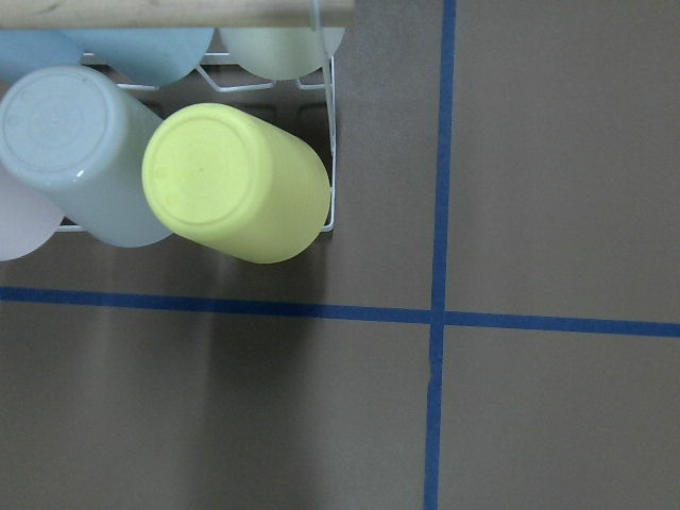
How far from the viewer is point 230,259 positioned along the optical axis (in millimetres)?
357

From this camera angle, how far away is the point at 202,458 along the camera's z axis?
0.341m

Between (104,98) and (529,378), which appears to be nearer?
(104,98)

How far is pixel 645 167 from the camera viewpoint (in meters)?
0.362

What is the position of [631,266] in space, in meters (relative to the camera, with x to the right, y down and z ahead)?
(0.210, 0.009, 0.355)

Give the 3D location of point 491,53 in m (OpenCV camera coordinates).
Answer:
(0.114, -0.152, 0.373)

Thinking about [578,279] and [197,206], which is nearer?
[197,206]

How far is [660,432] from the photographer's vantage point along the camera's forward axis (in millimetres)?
342

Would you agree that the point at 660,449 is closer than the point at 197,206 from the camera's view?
No

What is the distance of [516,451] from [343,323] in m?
0.149

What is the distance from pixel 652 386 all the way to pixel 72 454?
410 millimetres

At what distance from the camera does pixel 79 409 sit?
0.345m

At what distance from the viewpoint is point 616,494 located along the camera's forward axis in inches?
13.29

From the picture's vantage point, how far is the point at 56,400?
34.6 centimetres

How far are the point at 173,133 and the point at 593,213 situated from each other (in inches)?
11.77

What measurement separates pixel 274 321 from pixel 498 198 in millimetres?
186

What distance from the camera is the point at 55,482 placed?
13.38 inches

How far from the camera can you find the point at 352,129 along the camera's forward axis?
36.6 centimetres

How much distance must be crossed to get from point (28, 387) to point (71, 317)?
5.7 cm

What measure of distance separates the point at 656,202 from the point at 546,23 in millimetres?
158

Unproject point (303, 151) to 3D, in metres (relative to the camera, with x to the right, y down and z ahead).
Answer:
(-0.019, -0.050, 0.243)
